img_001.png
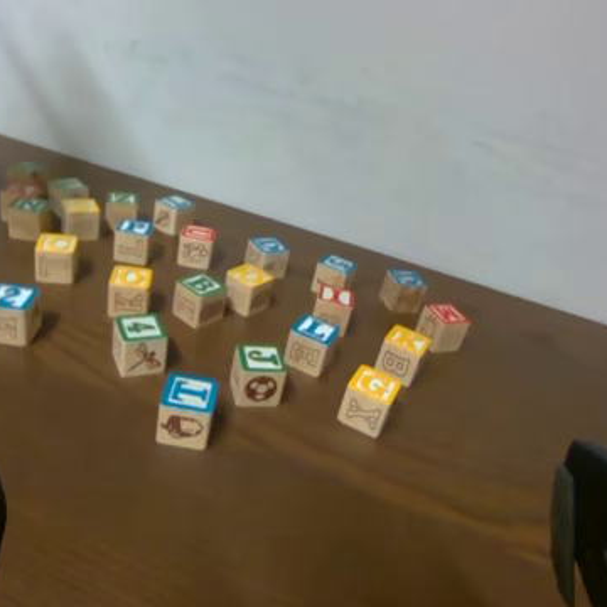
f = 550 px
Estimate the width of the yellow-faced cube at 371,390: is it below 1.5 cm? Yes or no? No
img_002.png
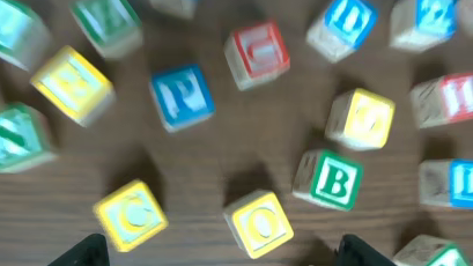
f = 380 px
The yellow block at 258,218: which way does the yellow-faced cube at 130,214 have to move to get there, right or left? right
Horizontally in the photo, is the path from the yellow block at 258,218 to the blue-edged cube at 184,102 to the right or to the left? left
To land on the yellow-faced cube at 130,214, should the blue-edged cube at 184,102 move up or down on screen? down
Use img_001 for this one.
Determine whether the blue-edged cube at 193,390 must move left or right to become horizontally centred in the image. right
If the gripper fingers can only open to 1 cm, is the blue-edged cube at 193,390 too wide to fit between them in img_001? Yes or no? Yes
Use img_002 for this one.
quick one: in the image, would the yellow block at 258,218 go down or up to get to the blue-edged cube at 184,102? up
